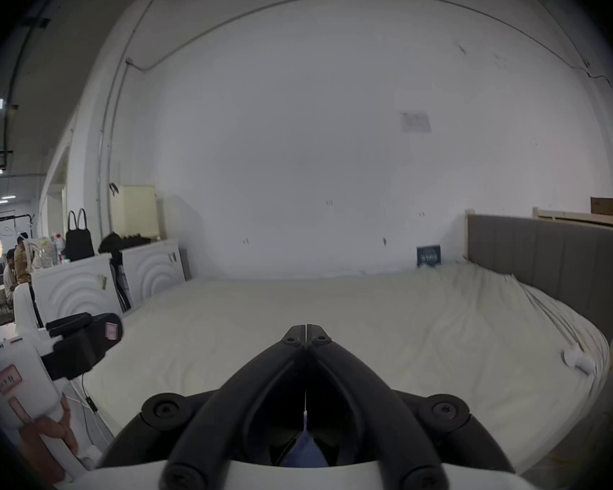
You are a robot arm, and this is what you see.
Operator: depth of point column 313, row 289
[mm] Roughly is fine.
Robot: Around 1052 mm.
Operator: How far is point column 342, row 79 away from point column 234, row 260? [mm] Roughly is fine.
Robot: Around 1609 mm.
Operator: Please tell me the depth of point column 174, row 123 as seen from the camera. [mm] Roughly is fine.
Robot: Around 1454 mm.
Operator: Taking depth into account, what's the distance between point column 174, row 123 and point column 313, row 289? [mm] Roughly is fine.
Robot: Around 1973 mm.
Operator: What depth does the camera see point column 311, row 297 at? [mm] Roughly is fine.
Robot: Around 957 mm.
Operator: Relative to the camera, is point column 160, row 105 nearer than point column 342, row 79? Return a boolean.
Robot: False
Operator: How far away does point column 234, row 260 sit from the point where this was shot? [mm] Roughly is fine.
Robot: Around 1519 mm.
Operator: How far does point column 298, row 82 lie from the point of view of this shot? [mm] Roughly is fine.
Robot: Around 1197 mm.
